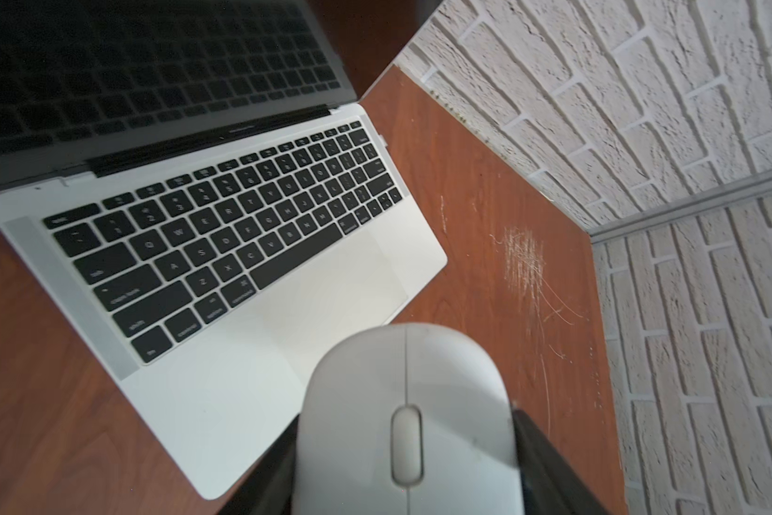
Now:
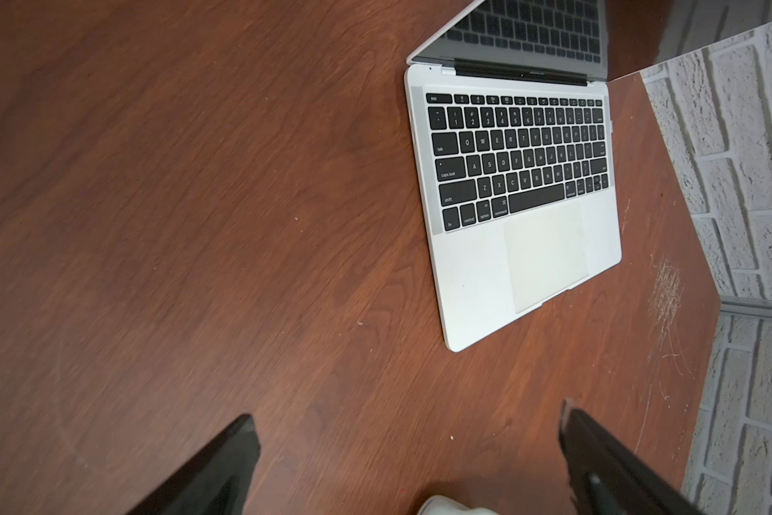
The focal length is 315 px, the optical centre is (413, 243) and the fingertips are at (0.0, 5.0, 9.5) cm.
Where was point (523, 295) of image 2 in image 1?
[311, 361]
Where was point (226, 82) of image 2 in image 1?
out of view
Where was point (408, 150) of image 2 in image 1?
[42, 297]
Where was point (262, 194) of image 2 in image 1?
out of view
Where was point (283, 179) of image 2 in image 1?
out of view
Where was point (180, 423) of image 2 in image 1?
out of view
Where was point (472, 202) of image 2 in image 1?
[186, 307]
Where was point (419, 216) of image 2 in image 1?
[97, 366]
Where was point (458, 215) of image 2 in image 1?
[164, 334]
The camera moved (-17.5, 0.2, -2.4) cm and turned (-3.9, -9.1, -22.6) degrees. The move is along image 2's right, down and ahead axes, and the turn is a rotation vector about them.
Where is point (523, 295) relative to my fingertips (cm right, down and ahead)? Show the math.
In image 1: (311, 361)
Lens distortion: small
Corrected for the turn = (311, 361) rotated by (3.9, 9.1, 22.6) degrees = (334, 297)
Parallax in x = 334 - 523 = -189 px
Pixels from centre = 334 - 413 = -79 px
Depth = (focal length · move right - pixels from centre · move ahead) / parallax = (315 · (-17.5) - (-79) · (-2.4)) / (-189) = (-5512.5 - 189.6) / (-189) = -5702.1 / (-189) = 30.2 cm
Right of the camera ≈ 10.5 cm
Down from the camera ≈ 4.7 cm
Offset = (right, down, depth) - fingertips = (10.5, 4.7, 30.2) - (0.0, 5.0, 9.5) = (10.5, -0.3, 20.7) cm
Between the fingers? no
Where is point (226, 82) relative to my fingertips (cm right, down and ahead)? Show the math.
In image 1: out of view, so can't triangulate
Depth ≈ 17.5 cm
Right of the camera ≈ -10.4 cm
Down from the camera ≈ -8.4 cm
Offset = (right, down, depth) - fingertips = (-10.4, -8.4, 17.5) - (0.0, 5.0, 9.5) = (-10.4, -13.4, 8.0) cm
Between the fingers? no
